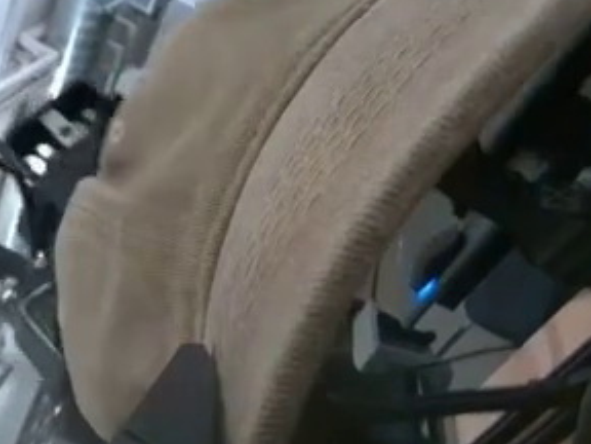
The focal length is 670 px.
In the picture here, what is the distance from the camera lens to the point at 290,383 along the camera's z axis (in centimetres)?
7.7

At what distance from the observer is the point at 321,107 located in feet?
0.345

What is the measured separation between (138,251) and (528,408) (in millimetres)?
691

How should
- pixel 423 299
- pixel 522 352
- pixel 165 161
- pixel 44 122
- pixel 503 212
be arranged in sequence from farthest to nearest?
1. pixel 423 299
2. pixel 522 352
3. pixel 503 212
4. pixel 44 122
5. pixel 165 161

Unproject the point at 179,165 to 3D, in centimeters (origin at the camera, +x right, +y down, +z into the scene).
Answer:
(-2.4, -1.2, 13.5)

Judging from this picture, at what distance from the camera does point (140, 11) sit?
15.743 ft

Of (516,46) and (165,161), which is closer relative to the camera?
(516,46)

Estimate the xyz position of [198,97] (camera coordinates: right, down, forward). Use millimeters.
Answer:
(-21, -26, 141)

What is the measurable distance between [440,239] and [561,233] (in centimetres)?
51.0

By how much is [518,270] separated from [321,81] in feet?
3.381

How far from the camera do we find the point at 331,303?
0.078 m

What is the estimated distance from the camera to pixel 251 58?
13.3 cm

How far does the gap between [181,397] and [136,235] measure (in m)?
0.064

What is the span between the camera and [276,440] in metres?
0.075

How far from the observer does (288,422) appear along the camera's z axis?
0.075 m

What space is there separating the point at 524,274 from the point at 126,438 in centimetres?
107.9

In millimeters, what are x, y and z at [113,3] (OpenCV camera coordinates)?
(-1315, -1585, 4739)

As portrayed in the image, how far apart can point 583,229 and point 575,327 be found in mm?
227

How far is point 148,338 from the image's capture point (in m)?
0.130

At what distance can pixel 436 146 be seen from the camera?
8.1 centimetres

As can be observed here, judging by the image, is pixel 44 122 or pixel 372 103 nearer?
pixel 372 103

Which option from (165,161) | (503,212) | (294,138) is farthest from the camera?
(503,212)

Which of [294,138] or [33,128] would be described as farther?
[33,128]
